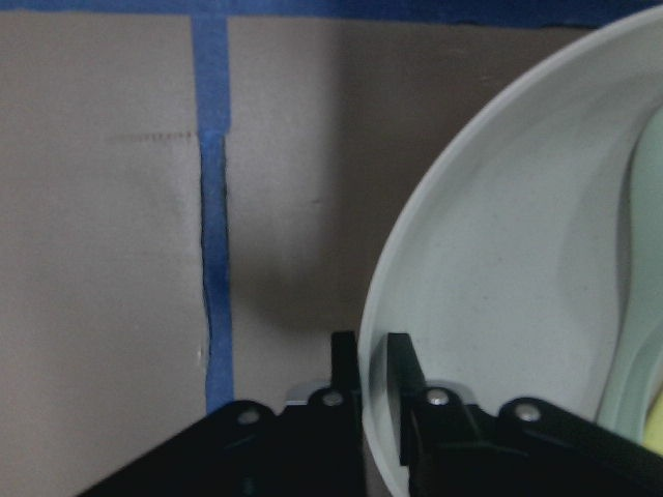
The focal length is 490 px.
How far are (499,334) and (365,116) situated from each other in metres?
0.09

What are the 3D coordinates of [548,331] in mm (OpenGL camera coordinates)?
(76, -31, -176)

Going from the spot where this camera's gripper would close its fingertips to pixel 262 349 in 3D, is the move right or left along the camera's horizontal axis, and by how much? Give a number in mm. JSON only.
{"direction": "left", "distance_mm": 39}

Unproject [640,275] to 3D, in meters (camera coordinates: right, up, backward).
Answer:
(0.102, -0.010, -0.163)

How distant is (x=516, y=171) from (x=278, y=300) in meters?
0.09

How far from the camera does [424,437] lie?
0.310ft

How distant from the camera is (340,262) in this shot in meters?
0.17

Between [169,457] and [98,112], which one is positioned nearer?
[169,457]

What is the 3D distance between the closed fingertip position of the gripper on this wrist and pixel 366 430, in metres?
0.02

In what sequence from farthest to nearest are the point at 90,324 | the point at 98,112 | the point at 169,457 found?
1. the point at 90,324
2. the point at 98,112
3. the point at 169,457

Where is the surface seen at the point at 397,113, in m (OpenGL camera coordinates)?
(0.018, 0.041, -0.150)

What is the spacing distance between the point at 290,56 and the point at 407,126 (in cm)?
4.1

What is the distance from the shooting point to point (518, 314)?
0.569 feet

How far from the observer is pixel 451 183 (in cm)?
15.3

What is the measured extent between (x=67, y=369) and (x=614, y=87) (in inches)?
7.86

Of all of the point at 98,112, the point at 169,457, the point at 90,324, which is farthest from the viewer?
the point at 90,324

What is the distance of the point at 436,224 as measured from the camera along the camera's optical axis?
158 mm

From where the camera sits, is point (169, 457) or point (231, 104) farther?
point (231, 104)

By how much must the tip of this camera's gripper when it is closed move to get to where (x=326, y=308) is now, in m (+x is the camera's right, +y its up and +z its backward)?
(-0.016, 0.017, -0.011)

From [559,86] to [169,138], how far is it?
117 mm

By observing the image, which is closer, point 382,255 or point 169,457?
point 169,457

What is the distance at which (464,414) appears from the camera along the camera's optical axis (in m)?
0.10

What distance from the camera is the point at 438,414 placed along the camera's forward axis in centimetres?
10.3

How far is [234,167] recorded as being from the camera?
0.498 ft

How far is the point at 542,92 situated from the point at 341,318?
0.317 ft

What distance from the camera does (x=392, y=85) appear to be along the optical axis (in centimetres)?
14.7

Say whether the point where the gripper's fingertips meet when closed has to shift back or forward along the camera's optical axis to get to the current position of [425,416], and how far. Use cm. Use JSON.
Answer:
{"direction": "back", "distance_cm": 5.5}
